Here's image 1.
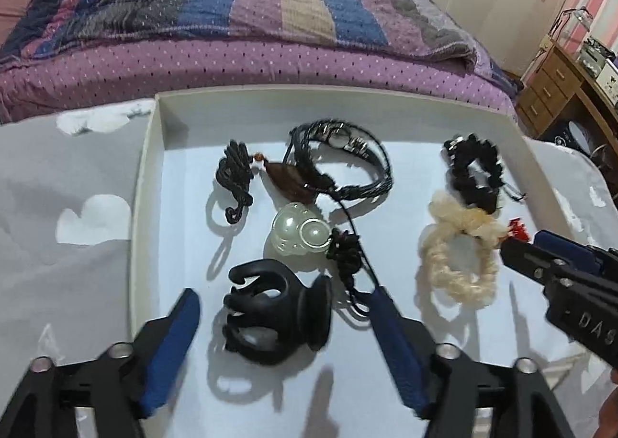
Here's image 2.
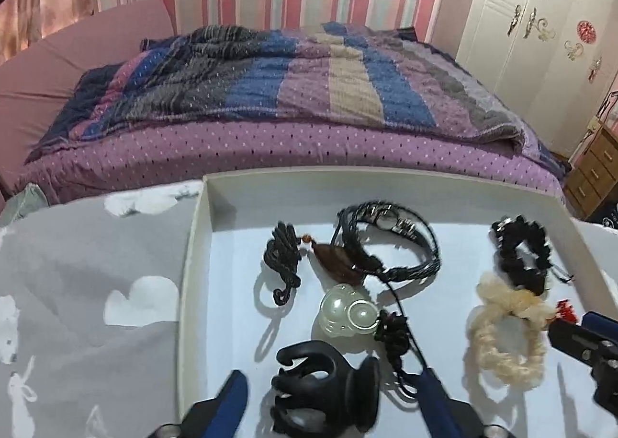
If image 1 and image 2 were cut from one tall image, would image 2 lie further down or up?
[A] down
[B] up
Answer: [B] up
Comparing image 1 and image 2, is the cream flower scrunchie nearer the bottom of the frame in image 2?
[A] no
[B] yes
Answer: [B] yes
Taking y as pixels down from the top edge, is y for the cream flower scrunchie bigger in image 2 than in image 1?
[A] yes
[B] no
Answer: [A] yes
